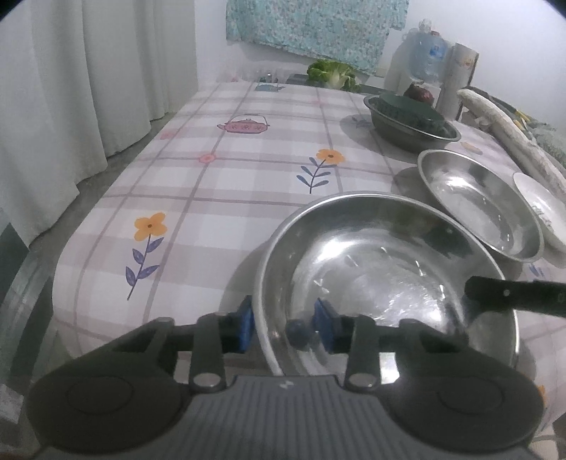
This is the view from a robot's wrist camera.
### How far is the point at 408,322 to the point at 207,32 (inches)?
78.8

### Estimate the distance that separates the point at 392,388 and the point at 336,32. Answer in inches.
88.8

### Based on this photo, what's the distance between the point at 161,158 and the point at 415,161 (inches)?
13.5

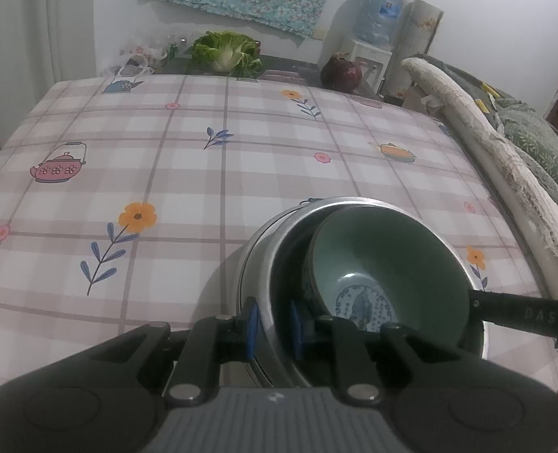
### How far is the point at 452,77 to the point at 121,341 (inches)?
37.6

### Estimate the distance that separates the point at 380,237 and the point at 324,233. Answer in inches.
2.2

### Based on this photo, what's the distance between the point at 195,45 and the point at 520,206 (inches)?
28.5

